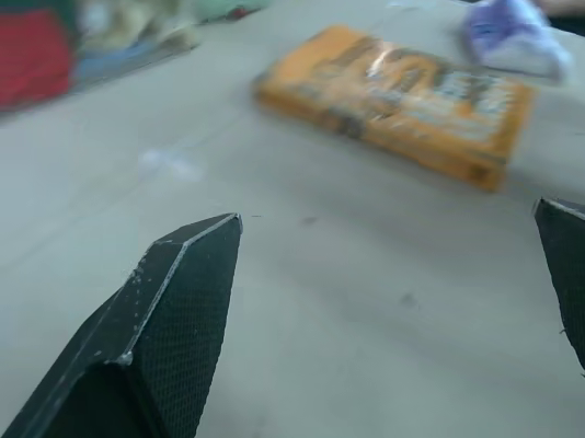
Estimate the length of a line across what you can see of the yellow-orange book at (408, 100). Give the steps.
Actual size: about 21.5 cm
Endpoints: (288, 56), (515, 141)
Size in the image = sqrt((515 - 288)^2 + (141 - 56)^2) = 242 px
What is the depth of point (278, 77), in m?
0.374
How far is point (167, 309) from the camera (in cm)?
6.4
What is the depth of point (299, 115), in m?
0.358
